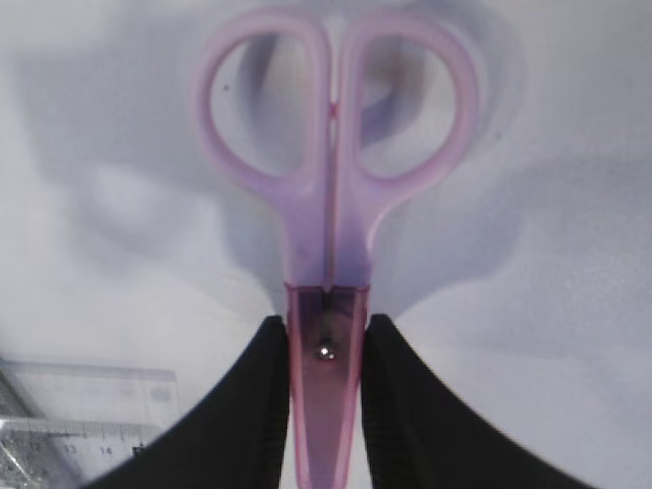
point-to-point distance the spot at 602,339–the pink scissors near 331,204 ... 0.08 m
3D dist the spot at 526,175 to the spot at 45,61 ... 0.10 m
Euclidean the spot at 54,422–the spot at 167,87 ... 0.11 m
the spot at 526,69 z distance from camera ... 0.10 m
the pink scissors near 331,204 camera range ... 0.11 m
the spot at 167,87-to-spot at 602,339 depth gap ... 0.03 m
farther item, the spot at 0,214 vs the spot at 54,422 ... The spot at 54,422
the spot at 526,175 depth value ... 0.11 m
